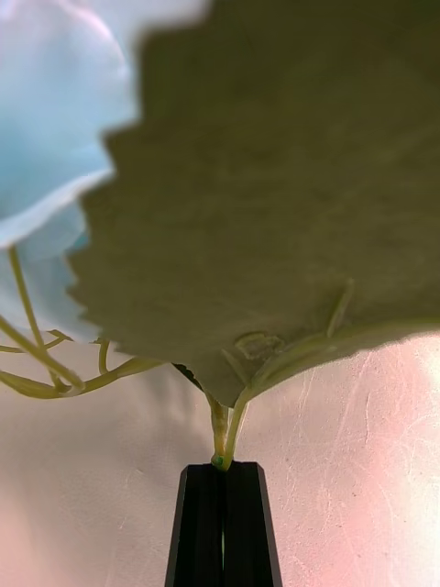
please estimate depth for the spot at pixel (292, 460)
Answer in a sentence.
The camera is separated from the spot at pixel (292, 460) by 12.1 centimeters.
